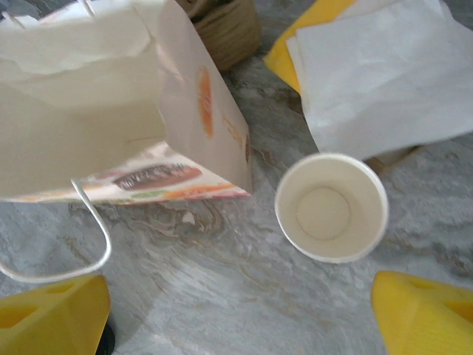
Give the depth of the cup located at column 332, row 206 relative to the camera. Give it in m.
0.332
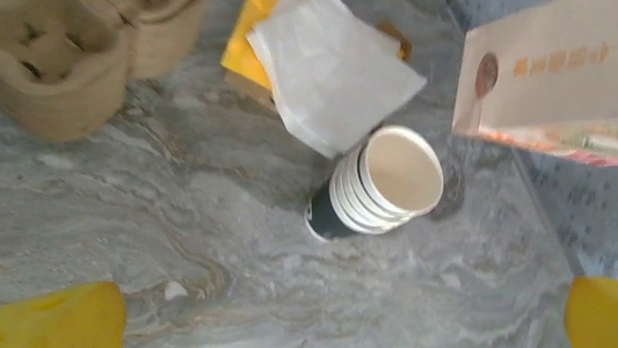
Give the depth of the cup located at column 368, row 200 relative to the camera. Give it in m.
0.426
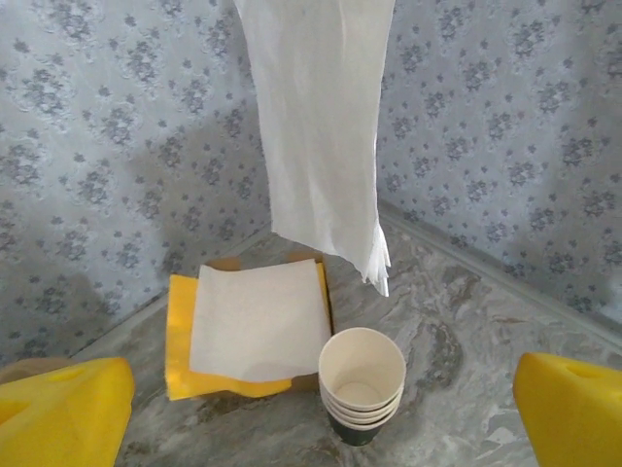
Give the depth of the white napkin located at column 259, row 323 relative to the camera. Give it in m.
0.558
